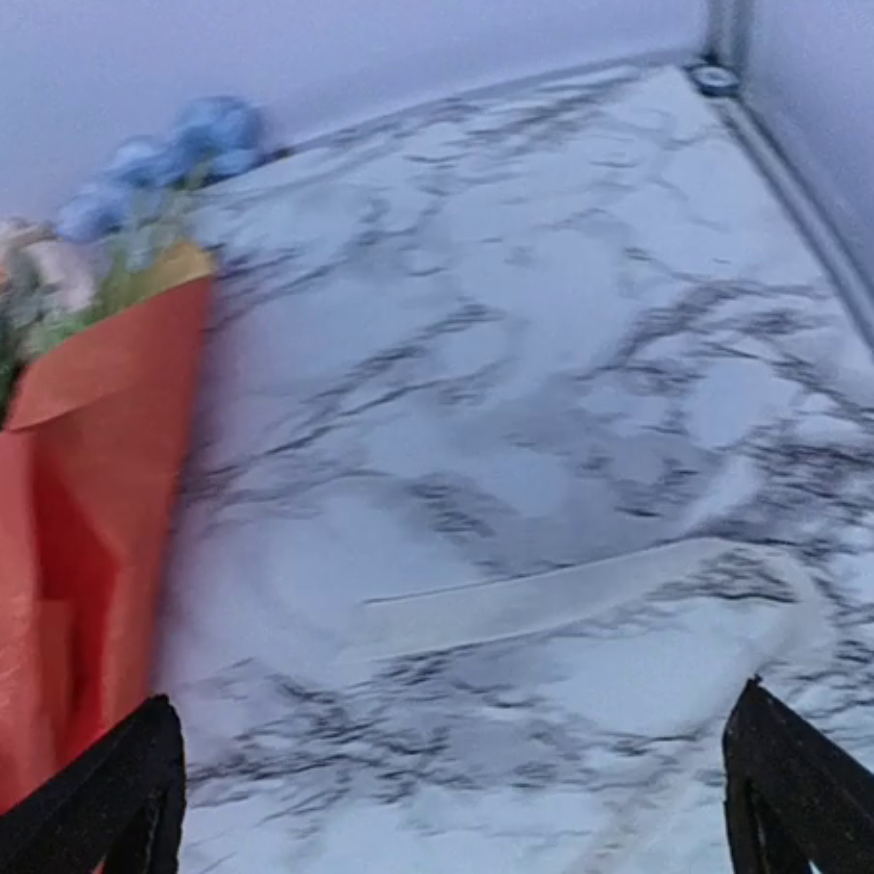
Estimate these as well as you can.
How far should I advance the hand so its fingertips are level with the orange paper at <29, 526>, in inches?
5.5
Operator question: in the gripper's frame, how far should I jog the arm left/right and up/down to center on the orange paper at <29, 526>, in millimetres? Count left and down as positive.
(+184, +69)
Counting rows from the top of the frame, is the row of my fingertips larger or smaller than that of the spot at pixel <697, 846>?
smaller
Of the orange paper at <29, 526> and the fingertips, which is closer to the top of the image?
the orange paper at <29, 526>
